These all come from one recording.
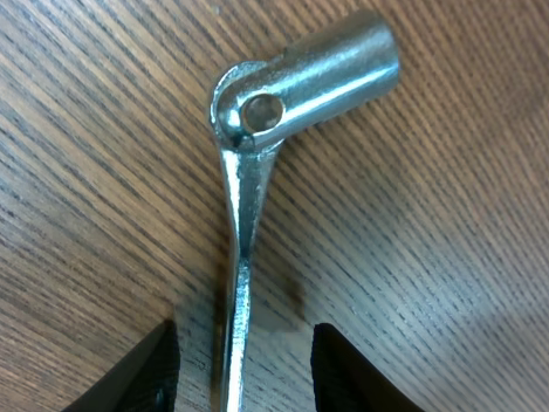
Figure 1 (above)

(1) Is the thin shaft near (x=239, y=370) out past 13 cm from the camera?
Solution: No
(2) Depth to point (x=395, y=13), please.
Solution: Its depth is about 8.2 cm.
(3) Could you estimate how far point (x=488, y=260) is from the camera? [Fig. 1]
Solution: Around 11.0 cm.
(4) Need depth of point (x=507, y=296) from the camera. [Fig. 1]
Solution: Roughly 11.6 cm.
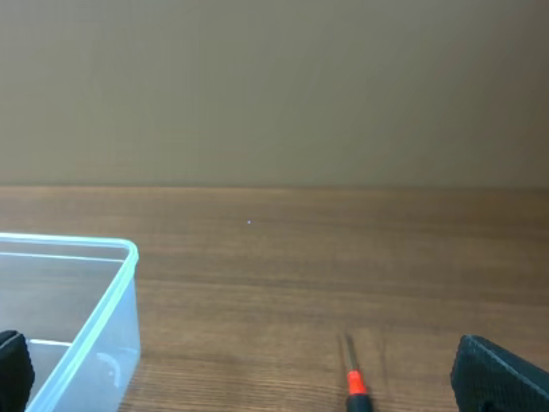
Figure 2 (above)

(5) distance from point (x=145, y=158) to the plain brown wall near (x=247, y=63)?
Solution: Somewhere around 20.6 cm.
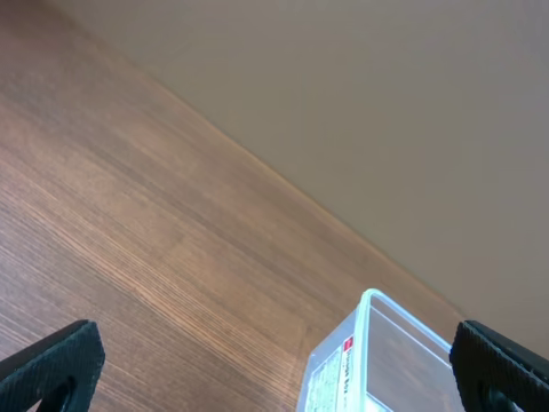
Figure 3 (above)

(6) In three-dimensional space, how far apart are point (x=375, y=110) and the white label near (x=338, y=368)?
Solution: Looks like 41.6 cm.
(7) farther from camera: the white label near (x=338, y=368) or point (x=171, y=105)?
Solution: The more distant is point (x=171, y=105).
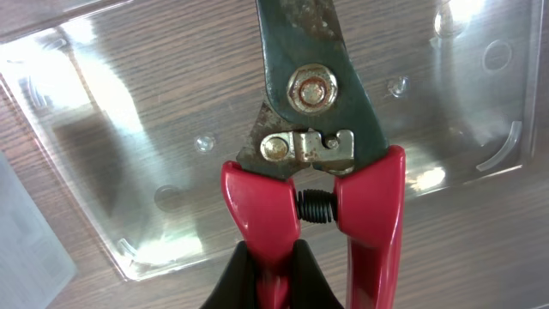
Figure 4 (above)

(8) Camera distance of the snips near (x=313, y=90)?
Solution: 7.3 cm or so.
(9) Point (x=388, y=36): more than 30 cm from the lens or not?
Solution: No
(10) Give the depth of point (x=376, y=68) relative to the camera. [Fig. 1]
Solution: 7.5 cm.
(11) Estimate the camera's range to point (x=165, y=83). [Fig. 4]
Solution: Depth: 15.2 cm.
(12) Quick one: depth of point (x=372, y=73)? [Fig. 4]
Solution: The depth is 15.9 cm.
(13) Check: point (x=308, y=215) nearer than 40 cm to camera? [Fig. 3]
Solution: No
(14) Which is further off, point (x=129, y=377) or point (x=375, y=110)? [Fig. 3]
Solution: That would be point (x=375, y=110).
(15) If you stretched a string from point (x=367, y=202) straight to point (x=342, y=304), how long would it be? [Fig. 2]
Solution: Just about 22.1 cm.
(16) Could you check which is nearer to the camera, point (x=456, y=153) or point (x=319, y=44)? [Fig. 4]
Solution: Point (x=319, y=44) sits closer.
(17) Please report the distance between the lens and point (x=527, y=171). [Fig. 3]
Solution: Close to 56.2 cm.
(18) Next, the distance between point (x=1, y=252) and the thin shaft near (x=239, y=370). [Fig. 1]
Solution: My estimate is 6.4 cm.
